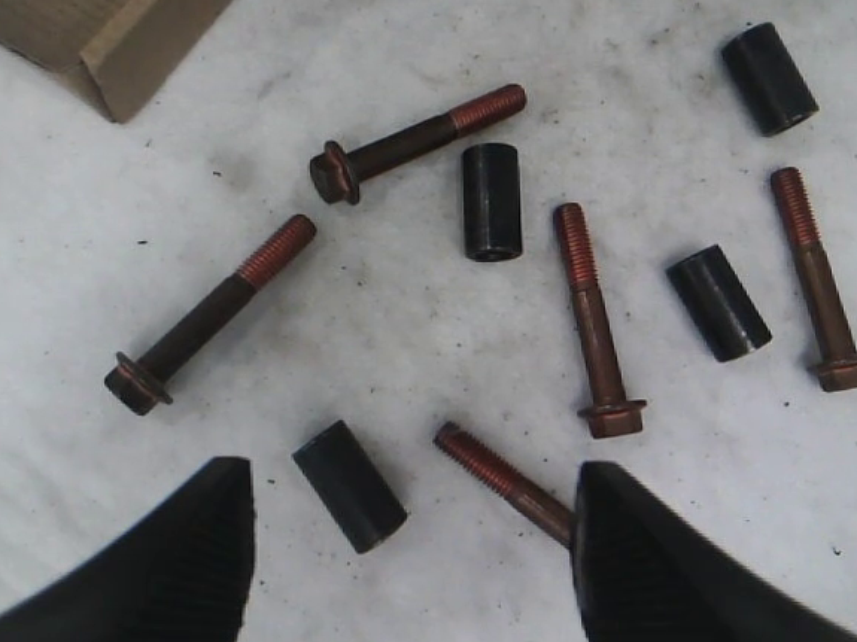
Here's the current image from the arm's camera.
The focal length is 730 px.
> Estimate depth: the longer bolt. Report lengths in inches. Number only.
8.3
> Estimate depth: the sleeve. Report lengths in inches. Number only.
7.9
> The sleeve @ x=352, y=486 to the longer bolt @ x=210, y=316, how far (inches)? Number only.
2.5
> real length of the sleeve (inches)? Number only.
1.3
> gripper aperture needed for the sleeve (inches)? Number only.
0.6
